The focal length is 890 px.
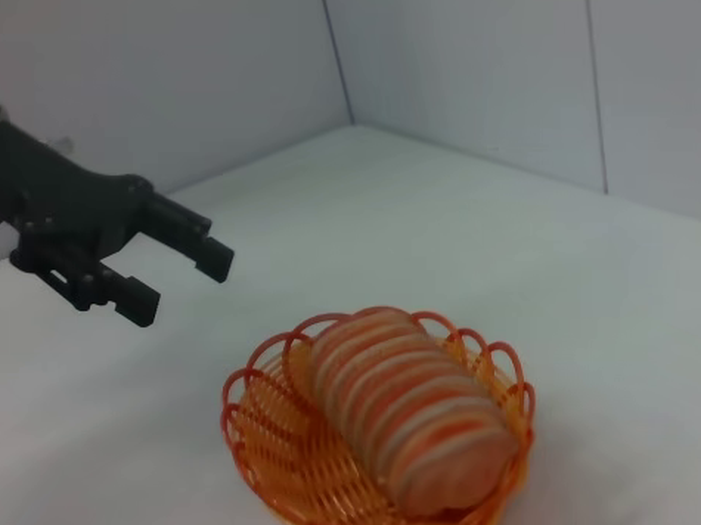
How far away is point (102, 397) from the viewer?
556 millimetres

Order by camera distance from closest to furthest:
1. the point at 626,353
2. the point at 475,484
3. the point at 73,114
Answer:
the point at 475,484, the point at 626,353, the point at 73,114

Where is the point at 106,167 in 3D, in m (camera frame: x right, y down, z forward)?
(-0.231, -0.090, 0.865)

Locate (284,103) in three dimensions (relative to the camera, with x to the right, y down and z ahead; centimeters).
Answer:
(-6.9, -16.5, 93.8)

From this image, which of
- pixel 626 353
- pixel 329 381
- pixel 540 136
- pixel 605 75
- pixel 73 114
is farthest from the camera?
pixel 73 114

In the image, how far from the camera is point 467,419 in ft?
1.159

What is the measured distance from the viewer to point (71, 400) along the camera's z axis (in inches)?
22.11

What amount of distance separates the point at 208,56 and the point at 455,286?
16.85 inches

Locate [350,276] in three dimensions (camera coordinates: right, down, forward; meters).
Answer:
(0.000, 0.010, 0.629)

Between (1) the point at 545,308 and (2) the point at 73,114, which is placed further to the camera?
(2) the point at 73,114

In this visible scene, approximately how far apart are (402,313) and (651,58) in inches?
9.93

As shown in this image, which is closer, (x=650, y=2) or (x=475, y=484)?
(x=475, y=484)

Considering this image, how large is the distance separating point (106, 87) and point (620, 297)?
0.536 metres

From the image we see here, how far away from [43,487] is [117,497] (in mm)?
52

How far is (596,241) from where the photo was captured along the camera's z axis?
58.6cm

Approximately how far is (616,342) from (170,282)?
35.8 centimetres

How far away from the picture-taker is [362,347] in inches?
16.16

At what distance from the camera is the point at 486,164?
0.768 metres

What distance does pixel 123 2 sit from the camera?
0.832 metres

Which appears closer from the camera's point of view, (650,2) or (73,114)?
(650,2)

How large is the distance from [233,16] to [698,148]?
496 millimetres

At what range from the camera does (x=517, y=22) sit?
2.176ft

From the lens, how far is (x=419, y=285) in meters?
0.590
